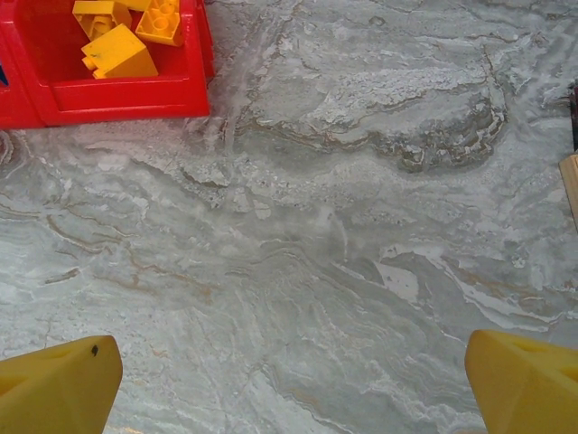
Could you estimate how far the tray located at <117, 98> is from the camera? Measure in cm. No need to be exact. 25 cm
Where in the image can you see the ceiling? I can't find the ceiling in this picture.
